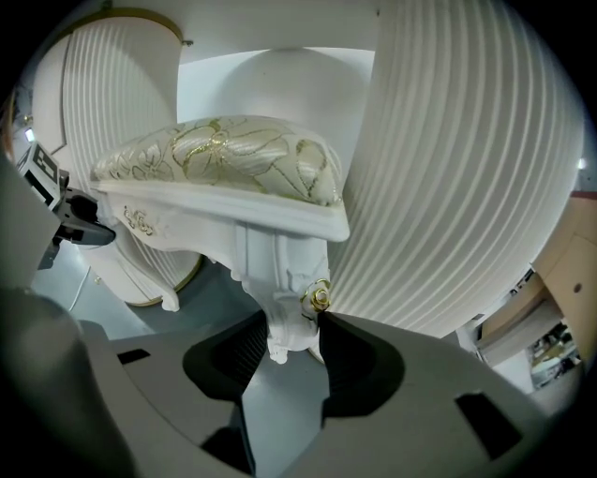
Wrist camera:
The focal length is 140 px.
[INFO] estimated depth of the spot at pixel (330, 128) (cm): 41.4
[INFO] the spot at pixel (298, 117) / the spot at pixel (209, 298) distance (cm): 64.3
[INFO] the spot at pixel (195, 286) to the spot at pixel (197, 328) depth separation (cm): 8.2
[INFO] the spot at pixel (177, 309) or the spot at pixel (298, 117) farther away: spot at pixel (298, 117)
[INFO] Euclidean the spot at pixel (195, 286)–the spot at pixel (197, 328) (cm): 13.5
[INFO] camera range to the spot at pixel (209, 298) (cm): 36.0
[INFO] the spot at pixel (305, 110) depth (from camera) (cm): 37.6
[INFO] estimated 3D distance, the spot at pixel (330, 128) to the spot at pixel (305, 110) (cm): 10.6
